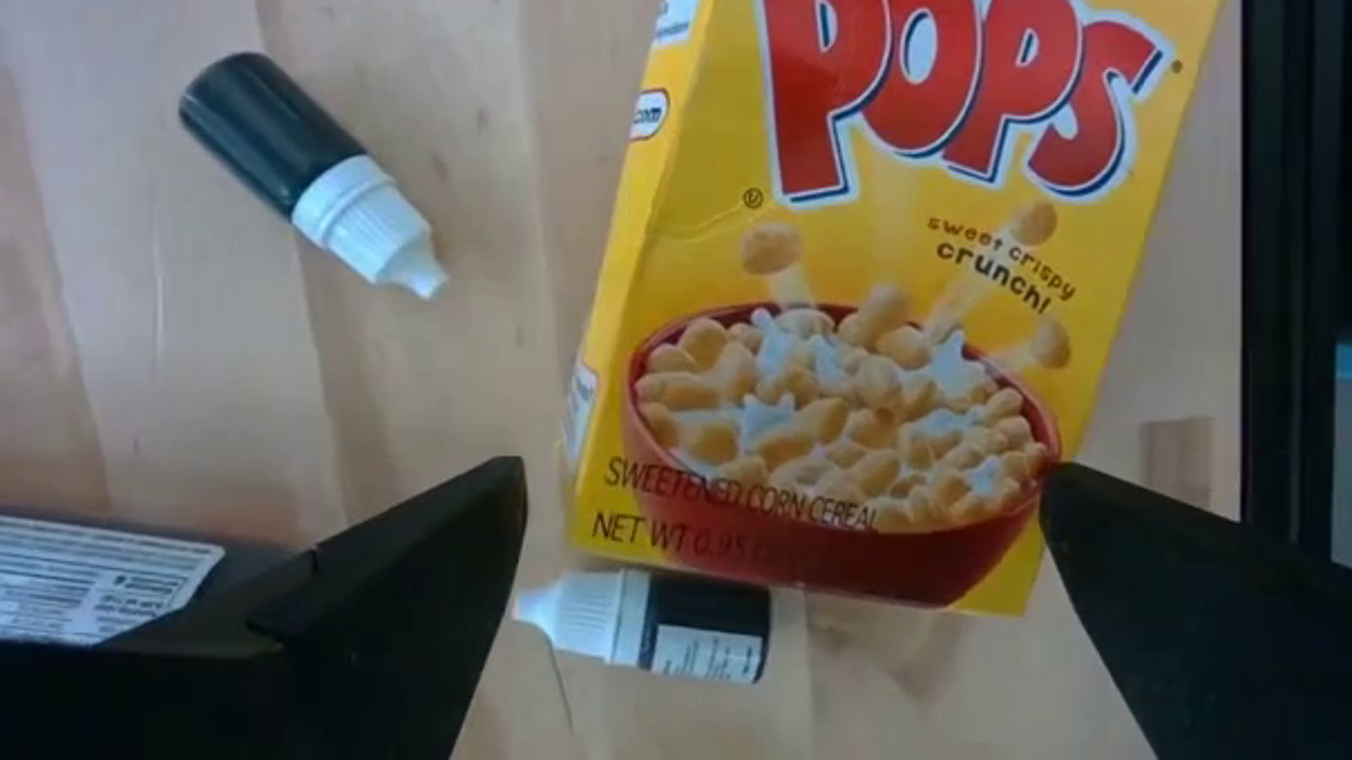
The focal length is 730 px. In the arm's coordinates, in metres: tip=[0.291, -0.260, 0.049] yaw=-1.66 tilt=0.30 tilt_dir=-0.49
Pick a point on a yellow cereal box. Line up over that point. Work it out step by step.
Yellow cereal box: pixel (883, 269)
Going straight down, the gripper lands at: (788, 490)
Offset right in the image ≈ 0.013 m
Offset up in the image ≈ 0.033 m
Image right, in the arm's axes = (cos(yaw), sin(yaw)) = (cos(-1.66), sin(-1.66)) = (-0.089, -0.996)
Image up, in the arm's axes = (-sin(yaw), cos(yaw)) = (0.996, -0.089)
Move = offset right * image right + offset up * image up = 0.013 * (-0.089, -0.996) + 0.033 * (0.996, -0.089) = (0.032, -0.016) m
Goal = tip + move = (0.291, -0.260) + (0.032, -0.016) = (0.323, -0.276) m
Length of the move = sqrt(0.032^2 + (-0.016)^2) = 0.036 m
Lined up already (within 0.02 m)? 0.036 >= 0.02, so no
